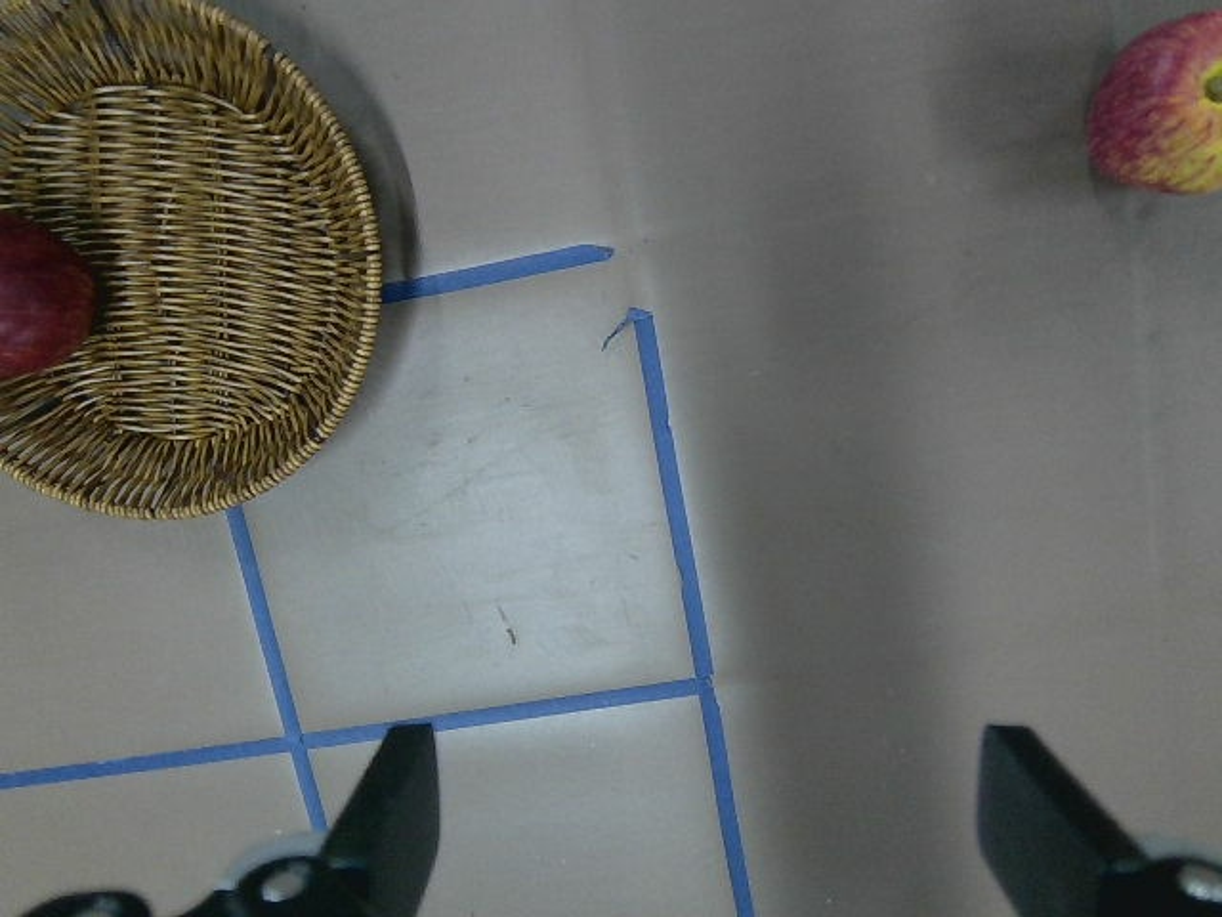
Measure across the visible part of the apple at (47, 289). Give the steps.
Physical span ~ 6.4 cm
Edges: (47, 230), (47, 367)
Apparent span = 367 - 230 = 137 px
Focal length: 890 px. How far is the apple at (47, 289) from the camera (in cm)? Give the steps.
Distance from the camera = focal length * physical span / apparent span = 890 * 6.4 / 137 = 41.6 cm
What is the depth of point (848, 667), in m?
0.481
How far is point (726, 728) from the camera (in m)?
0.492
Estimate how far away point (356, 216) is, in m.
0.413
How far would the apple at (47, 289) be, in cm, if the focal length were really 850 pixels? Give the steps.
Distance from the camera = focal length * physical span / apparent span = 850 * 6.4 / 137 = 39.7 cm
